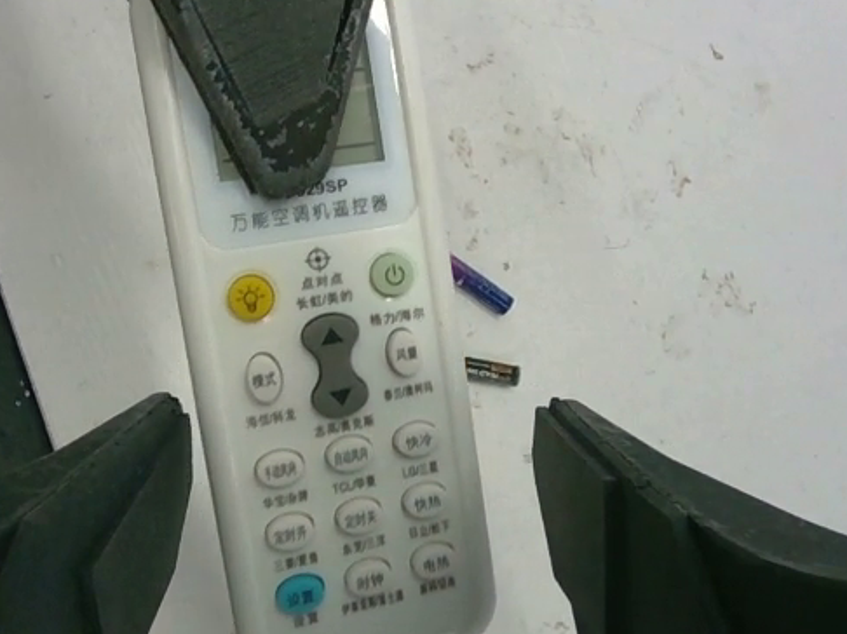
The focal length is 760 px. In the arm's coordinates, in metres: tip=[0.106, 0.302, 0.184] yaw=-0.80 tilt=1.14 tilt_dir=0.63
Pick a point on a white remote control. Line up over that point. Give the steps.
White remote control: at (312, 272)
Going straight down, the gripper lands at: (360, 406)
Gap right in the image ≈ -0.016 m
Gap up in the image ≈ 0.020 m
Image right, in the arm's axes = (cos(yaw), sin(yaw)) = (cos(-0.80), sin(-0.80)) = (0.697, -0.717)
Image up, in the arm's axes = (-sin(yaw), cos(yaw)) = (0.717, 0.697)
Move = gap right × image right + gap up × image up = -0.016 × (0.697, -0.717) + 0.020 × (0.717, 0.697) = (0.003, 0.025) m
New position = tip + move = (0.106, 0.302) + (0.003, 0.025) = (0.109, 0.327) m
Length of the move = √(0.003² + 0.025²) = 0.025 m
Lined up before the move (within 0.02 m)? 0.025 ≥ 0.02, so no
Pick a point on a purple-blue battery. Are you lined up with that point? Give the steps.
Purple-blue battery: at (471, 281)
Going straight down, the gripper lands at: (360, 406)
Gap right in the image ≈ 0.104 m
Gap up in the image ≈ 0.084 m
Image right, in the arm's axes = (cos(yaw), sin(yaw)) = (cos(-0.80), sin(-0.80)) = (0.697, -0.717)
Image up, in the arm's axes = (-sin(yaw), cos(yaw)) = (0.717, 0.697)
Move = gap right × image right + gap up × image up = 0.104 × (0.697, -0.717) + 0.084 × (0.717, 0.697) = (0.133, -0.016) m
New position = tip + move = (0.106, 0.302) + (0.133, -0.016) = (0.239, 0.286) m
Length of the move = √(0.133² + (-0.016)²) = 0.134 m
Lined up (within 0.02 m)? 0.134 ≥ 0.02, so no
